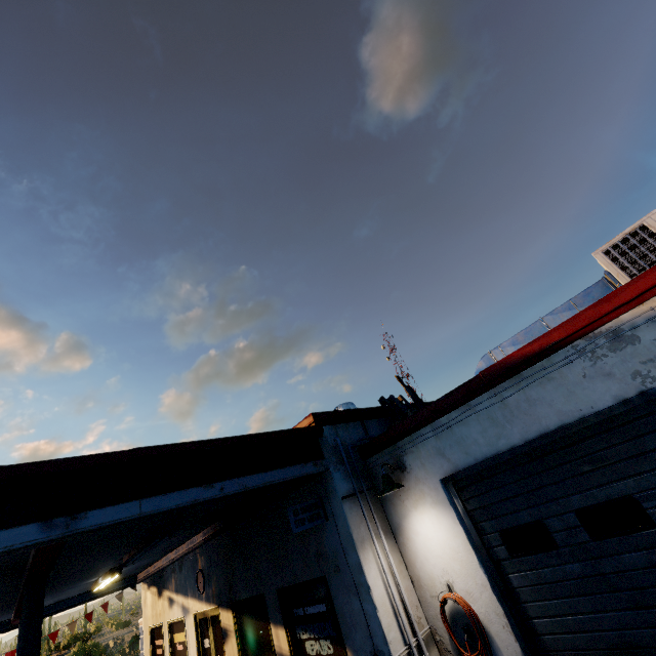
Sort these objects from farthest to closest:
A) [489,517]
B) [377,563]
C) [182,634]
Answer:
[182,634] → [377,563] → [489,517]

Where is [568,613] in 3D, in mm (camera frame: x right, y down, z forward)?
(2946, 3498, 4020)

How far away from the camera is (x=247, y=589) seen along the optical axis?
7.48m

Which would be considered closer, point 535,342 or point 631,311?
point 631,311

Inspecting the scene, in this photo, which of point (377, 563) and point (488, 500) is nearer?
point (488, 500)

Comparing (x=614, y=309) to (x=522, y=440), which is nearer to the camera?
(x=614, y=309)

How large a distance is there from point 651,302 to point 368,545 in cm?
513

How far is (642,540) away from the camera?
3.61 meters

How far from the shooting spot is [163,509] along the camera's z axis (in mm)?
4047

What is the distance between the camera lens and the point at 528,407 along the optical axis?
440cm

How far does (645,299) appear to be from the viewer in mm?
3609

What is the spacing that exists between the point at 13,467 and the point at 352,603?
16.4 ft

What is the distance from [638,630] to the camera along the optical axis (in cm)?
357

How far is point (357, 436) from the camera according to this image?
6.72 meters

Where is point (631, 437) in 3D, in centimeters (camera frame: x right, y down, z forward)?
(347, 125, 375)

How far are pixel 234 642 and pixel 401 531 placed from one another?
18.3 feet

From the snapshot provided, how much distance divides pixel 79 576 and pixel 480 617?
30.7 ft

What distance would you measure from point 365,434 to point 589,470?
379 cm

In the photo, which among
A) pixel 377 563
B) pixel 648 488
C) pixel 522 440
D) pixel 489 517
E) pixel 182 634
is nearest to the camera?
pixel 648 488

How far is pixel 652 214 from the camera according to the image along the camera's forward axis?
4.36m

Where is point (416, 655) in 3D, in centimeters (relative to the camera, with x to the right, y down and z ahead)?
(126, 464, 464)

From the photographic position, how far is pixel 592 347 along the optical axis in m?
3.94

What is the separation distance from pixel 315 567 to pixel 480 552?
113 inches
